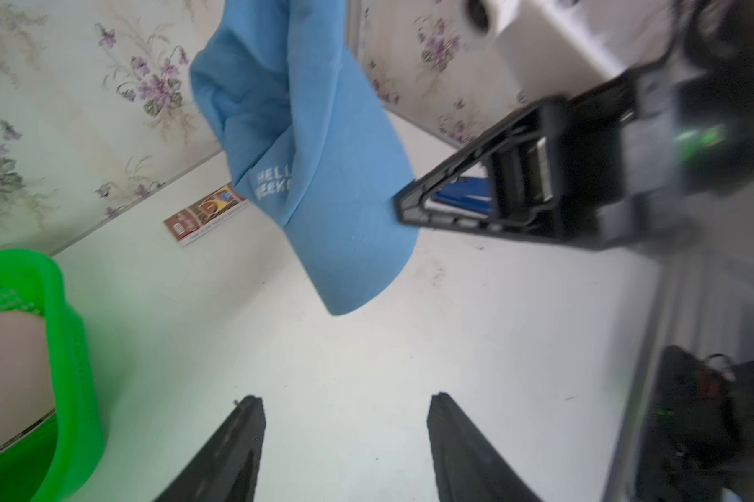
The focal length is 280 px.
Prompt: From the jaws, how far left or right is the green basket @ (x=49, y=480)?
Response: Approximately 223 mm left.

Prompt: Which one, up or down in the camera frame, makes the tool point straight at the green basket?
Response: Down from the camera's view.

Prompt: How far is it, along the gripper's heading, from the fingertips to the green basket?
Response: 52 mm along the approach axis.

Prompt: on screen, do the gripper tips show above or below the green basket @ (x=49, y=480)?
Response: In the photo, the gripper tips are above the green basket @ (x=49, y=480).

